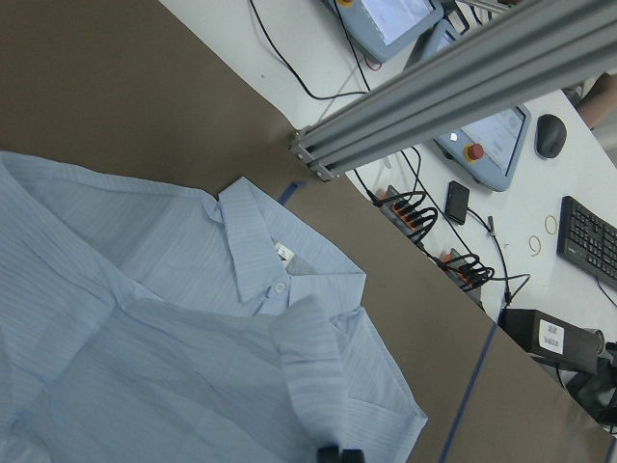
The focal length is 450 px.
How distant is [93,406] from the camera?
0.391 metres

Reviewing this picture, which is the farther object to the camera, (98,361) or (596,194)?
(596,194)

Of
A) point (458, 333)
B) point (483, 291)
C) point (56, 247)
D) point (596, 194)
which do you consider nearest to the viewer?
point (56, 247)

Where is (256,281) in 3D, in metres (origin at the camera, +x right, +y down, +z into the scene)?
(-0.057, 0.052, 0.495)

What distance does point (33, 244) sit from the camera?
394mm

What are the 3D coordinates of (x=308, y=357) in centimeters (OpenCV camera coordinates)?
(0.0, 5.3, 19.3)

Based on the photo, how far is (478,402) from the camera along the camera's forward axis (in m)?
0.648

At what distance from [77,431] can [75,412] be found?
16 millimetres

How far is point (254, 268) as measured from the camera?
49.5 centimetres

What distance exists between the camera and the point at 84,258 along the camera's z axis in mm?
413

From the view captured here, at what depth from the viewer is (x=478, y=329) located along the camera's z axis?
2.193 ft

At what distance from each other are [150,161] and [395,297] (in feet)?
1.139

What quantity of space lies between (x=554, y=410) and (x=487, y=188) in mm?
412

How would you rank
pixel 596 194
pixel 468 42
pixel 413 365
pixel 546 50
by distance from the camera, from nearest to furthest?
pixel 546 50 < pixel 468 42 < pixel 413 365 < pixel 596 194

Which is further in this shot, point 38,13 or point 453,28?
point 453,28

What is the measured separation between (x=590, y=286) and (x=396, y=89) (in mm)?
883

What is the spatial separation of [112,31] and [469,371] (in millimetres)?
624

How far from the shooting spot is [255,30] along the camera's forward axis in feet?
2.191

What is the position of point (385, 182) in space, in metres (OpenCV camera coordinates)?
(0.126, -0.085, 0.741)

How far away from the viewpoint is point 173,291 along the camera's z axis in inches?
17.70

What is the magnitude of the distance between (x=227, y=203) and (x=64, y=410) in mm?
245

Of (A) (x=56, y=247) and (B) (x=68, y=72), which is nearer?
(A) (x=56, y=247)

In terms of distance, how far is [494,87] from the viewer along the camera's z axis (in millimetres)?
349
